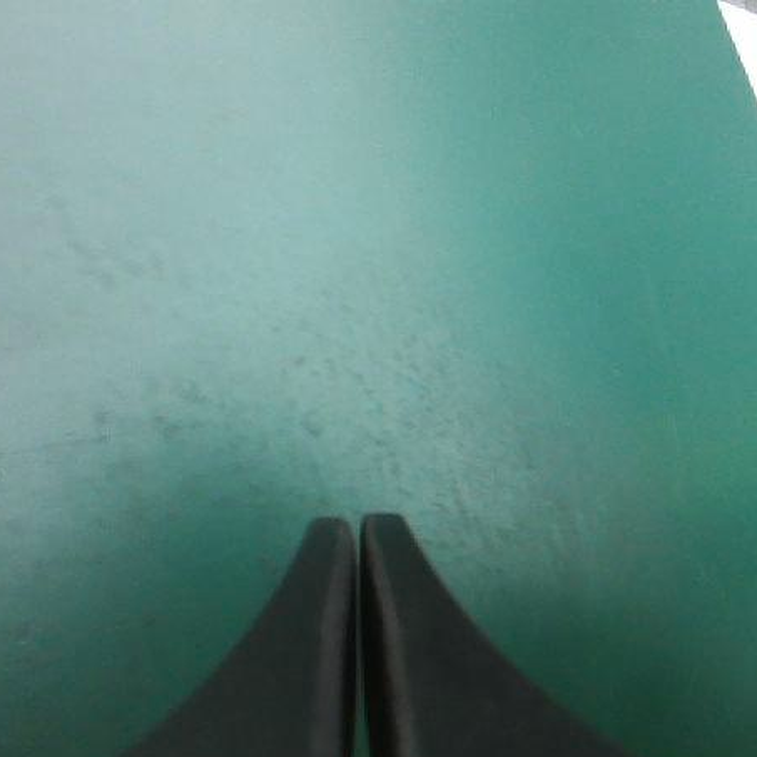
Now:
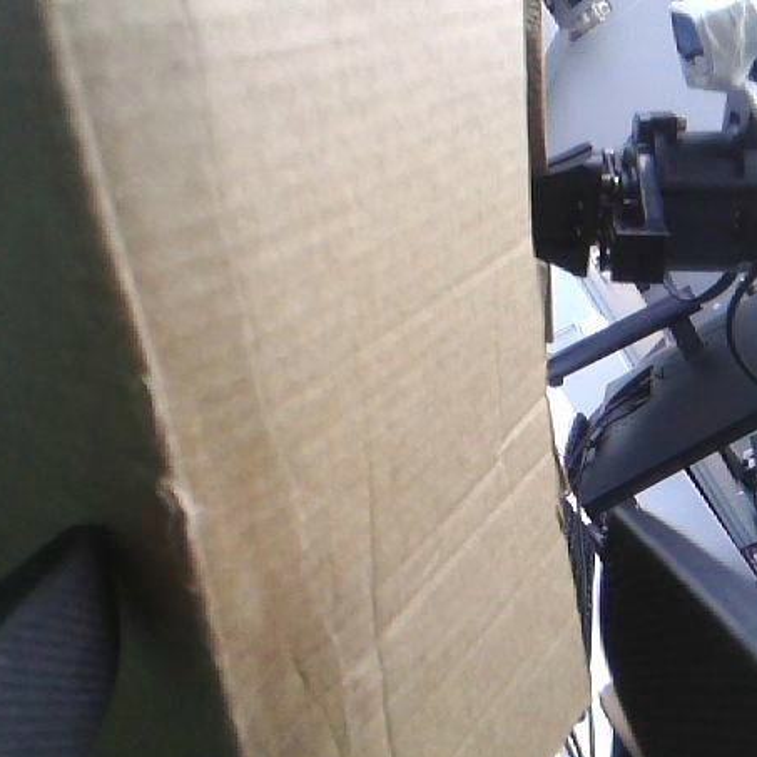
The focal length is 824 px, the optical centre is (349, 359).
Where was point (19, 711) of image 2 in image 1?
on the gripper
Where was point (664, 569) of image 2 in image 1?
on the gripper
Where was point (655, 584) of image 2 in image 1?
on the gripper
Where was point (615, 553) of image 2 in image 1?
on the gripper
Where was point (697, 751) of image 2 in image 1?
on the gripper
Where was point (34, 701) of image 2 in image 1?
on the gripper
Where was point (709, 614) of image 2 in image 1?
on the gripper
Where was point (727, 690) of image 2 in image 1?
on the gripper
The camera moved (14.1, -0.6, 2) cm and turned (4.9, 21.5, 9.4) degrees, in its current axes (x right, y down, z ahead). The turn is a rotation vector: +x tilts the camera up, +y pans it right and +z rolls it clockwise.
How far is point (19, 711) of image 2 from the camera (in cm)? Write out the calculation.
In image 1: it moves with the camera, so can't triangulate
Depth ≈ 8.8 cm
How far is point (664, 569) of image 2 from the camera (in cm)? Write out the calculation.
In image 1: it moves with the camera, so can't triangulate
Depth ≈ 9.8 cm
